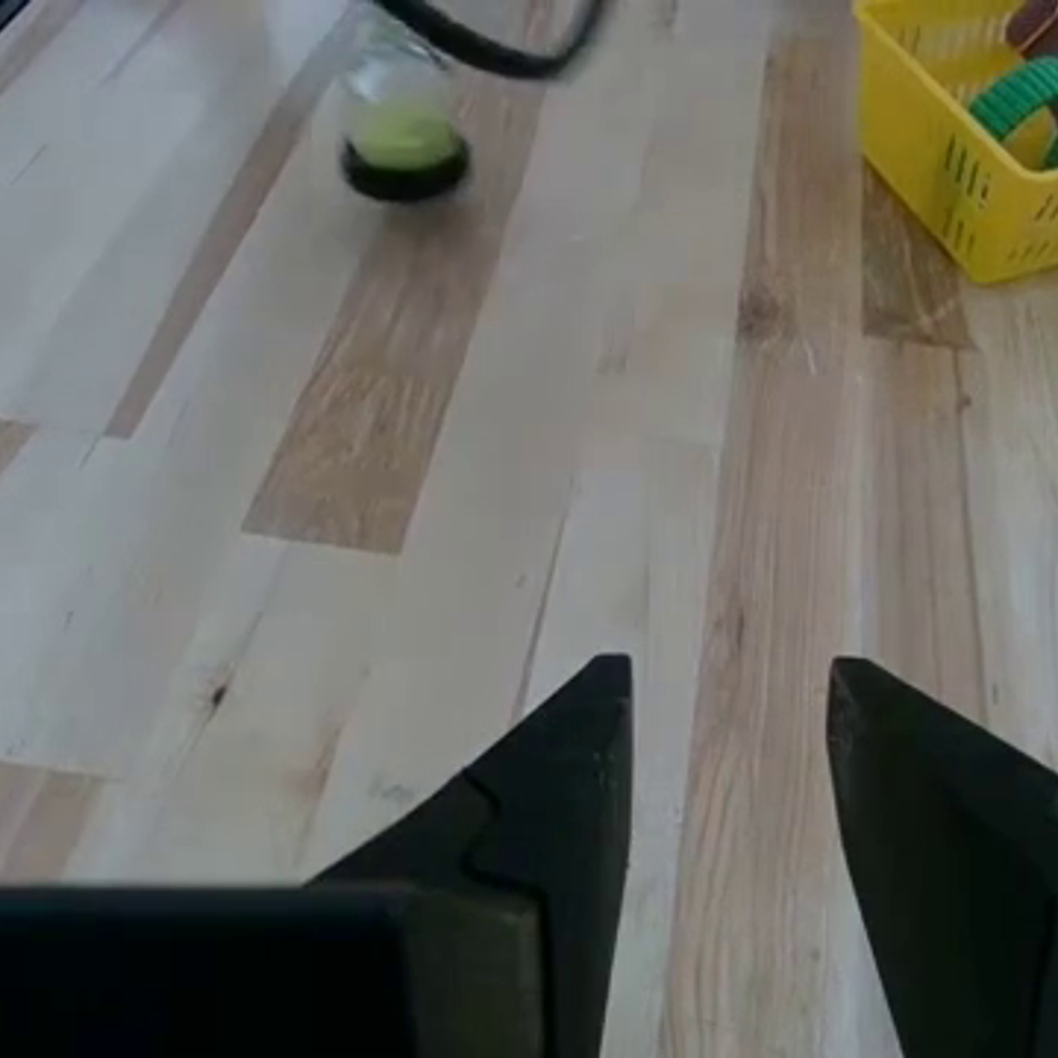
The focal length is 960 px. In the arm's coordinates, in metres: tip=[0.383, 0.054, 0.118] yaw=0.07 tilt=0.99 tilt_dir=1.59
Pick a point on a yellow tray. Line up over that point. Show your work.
Yellow tray: at (1015, 218)
Where the gripper would land: (646, 954)
Error right in the picture ≈ 0.119 m
Error up in the picture ≈ 0.218 m
Picture right, in the arm's axes = (cos(yaw), sin(yaw)) = (cos(0.07), sin(0.07)) = (0.998, 0.070)
Picture up, in the arm's axes = (-sin(yaw), cos(yaw)) = (-0.070, 0.998)
Move = error right * picture right + error up * picture up = 0.119 * (0.998, 0.070) + 0.218 * (-0.070, 0.998) = (0.104, 0.226) m
Target = tip + move = (0.383, 0.054) + (0.104, 0.226) = (0.487, 0.280) m
Distance to move = sqrt(0.104^2 + 0.226^2) = 0.249 m
Lined up already (within 0.02 m)? 0.249 >= 0.02, so no
